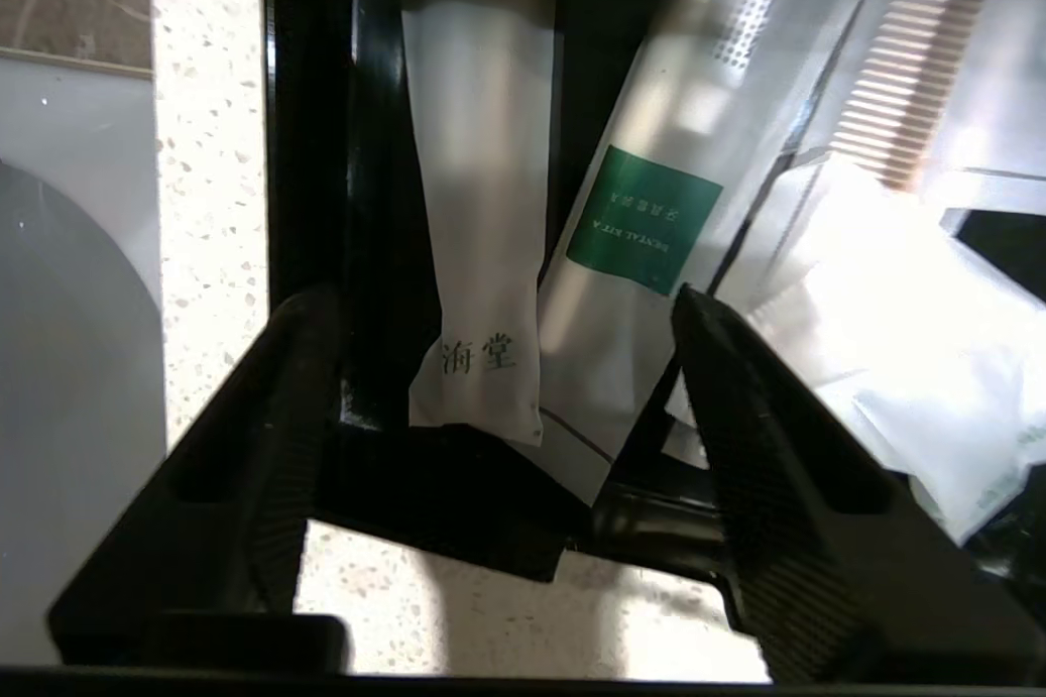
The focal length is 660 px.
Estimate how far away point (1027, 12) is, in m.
0.122
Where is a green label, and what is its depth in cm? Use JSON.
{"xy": [647, 223], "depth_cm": 15.3}
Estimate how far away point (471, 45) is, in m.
0.148
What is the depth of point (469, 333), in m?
0.169
